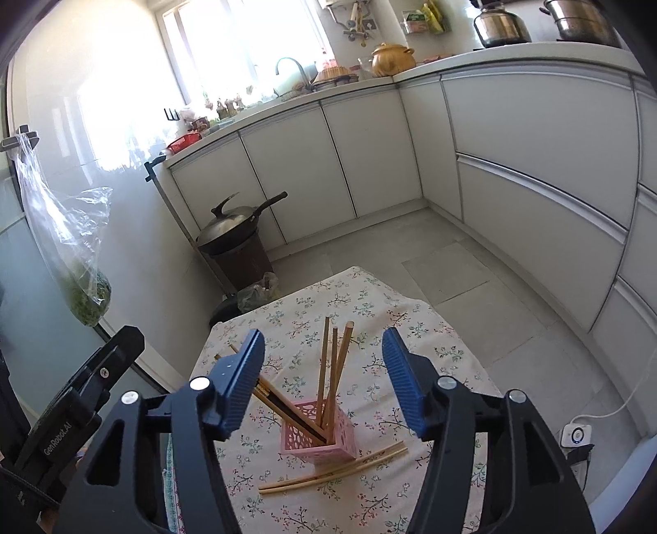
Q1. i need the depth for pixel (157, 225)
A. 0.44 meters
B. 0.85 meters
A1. B.

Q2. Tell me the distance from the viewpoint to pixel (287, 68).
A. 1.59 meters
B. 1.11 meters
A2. B.

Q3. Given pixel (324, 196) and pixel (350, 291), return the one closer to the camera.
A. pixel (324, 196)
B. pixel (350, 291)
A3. B.

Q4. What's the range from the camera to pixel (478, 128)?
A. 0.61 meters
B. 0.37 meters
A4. A.

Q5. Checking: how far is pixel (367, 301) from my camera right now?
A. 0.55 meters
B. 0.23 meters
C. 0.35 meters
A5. A.

